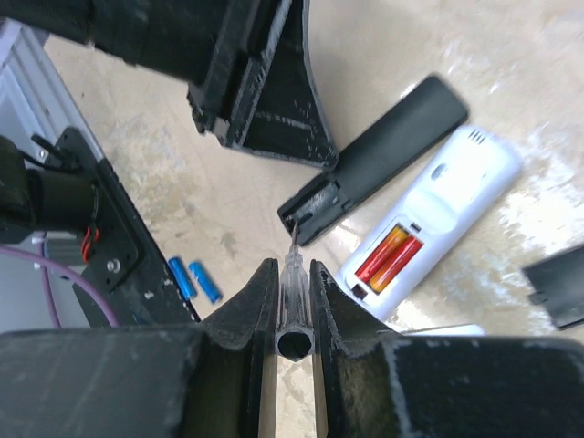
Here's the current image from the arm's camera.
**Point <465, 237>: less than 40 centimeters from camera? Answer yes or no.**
yes

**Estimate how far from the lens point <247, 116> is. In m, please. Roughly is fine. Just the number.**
0.19

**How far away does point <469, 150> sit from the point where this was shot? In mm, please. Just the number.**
211

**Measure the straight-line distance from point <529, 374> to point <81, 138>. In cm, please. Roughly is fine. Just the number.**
48

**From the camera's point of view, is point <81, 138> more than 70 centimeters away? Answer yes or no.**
no

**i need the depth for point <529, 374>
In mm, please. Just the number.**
32

